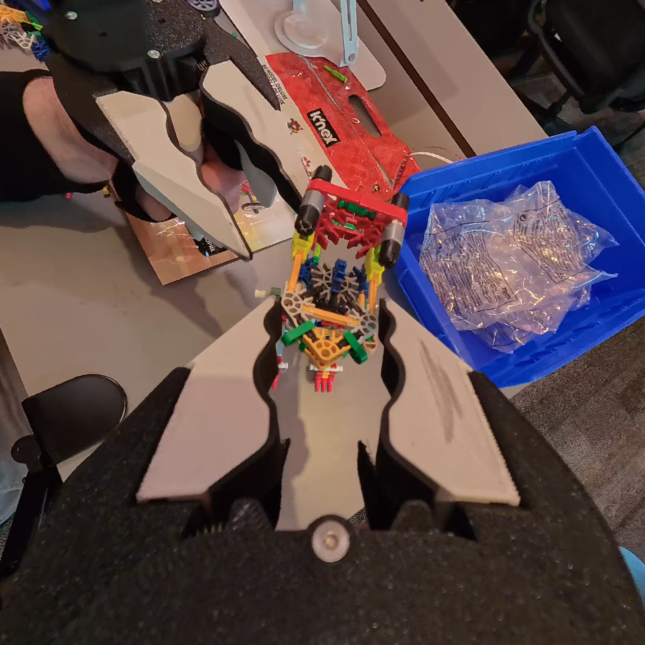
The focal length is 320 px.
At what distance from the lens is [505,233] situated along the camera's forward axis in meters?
0.370

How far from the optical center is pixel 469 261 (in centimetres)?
34.8

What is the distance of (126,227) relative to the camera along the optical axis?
0.343 m

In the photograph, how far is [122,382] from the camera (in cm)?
29.6

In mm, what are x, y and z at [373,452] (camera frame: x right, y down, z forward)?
(52, 130, 314)

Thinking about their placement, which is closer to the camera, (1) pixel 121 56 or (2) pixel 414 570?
(2) pixel 414 570

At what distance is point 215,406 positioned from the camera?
0.081m

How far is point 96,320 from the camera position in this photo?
1.012 ft

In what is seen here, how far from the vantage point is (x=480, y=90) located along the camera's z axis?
530 millimetres

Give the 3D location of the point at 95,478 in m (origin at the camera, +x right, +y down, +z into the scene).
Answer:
(-0.045, 0.031, 0.065)

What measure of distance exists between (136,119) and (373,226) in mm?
122

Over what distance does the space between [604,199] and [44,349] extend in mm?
627

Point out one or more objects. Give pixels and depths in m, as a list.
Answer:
- table (74,317): 0.306 m
- toy model (340,280): 0.144 m

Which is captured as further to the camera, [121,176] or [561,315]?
[561,315]

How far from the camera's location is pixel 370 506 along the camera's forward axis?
0.984 feet

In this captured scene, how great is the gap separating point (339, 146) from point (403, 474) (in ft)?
1.460

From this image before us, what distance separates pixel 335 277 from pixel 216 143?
4.96 inches
